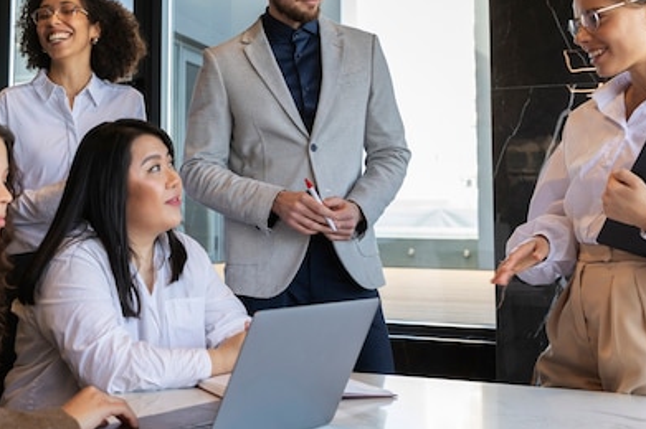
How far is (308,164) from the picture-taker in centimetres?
218

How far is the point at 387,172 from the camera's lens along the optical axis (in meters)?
2.22

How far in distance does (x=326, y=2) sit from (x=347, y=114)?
174 centimetres

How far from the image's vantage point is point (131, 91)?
2.46 meters

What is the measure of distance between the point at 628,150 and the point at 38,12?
1.66 metres

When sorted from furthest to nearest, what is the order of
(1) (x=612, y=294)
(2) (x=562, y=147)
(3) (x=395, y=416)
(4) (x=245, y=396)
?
(2) (x=562, y=147), (1) (x=612, y=294), (3) (x=395, y=416), (4) (x=245, y=396)

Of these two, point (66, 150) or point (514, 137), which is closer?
point (66, 150)

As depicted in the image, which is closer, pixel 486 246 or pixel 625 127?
pixel 625 127

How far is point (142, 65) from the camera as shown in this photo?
3967 mm

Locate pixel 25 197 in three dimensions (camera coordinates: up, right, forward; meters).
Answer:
(0.04, -0.74, 2.10)

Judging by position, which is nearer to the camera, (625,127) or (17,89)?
(625,127)

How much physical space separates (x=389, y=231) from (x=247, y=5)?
4.12 feet

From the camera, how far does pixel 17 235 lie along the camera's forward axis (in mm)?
2131

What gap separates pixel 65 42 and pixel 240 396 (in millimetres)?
1672

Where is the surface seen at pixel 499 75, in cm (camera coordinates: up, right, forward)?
(51, 64, 321)

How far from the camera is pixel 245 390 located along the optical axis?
1011mm

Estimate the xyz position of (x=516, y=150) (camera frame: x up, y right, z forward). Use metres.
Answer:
(0.23, 0.70, 3.19)

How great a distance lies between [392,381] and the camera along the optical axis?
1551mm

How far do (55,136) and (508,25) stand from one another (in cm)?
174

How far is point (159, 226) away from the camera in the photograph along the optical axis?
70.6 inches

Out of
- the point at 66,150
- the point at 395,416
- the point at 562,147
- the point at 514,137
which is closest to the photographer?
the point at 395,416

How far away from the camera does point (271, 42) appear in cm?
229

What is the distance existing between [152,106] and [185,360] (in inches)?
105
